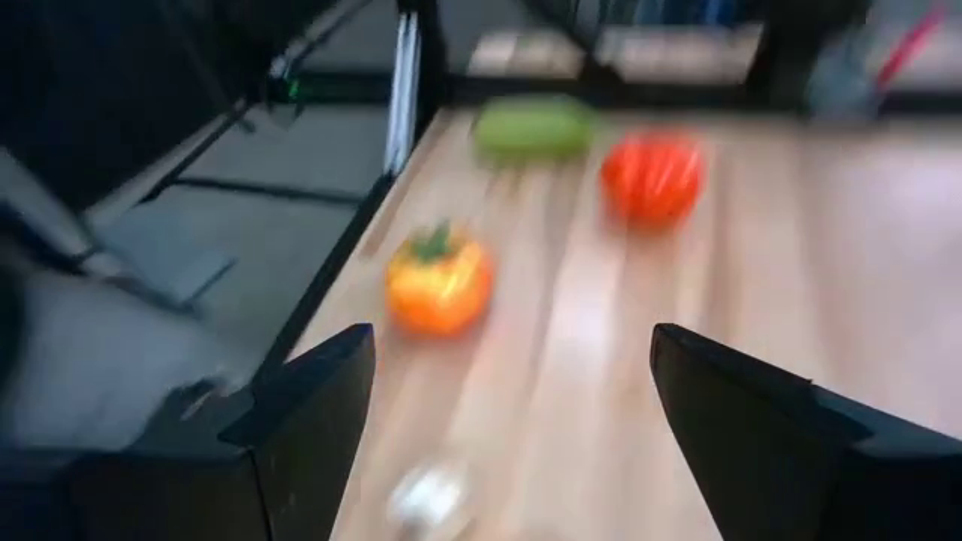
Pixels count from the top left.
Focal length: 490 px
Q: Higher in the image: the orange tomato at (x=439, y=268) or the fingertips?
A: The orange tomato at (x=439, y=268)
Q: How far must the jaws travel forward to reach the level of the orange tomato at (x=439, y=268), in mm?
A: Approximately 216 mm
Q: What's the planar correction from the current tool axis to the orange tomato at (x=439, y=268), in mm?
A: Left: 38 mm, then down: 62 mm
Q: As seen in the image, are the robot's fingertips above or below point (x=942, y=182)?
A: Below
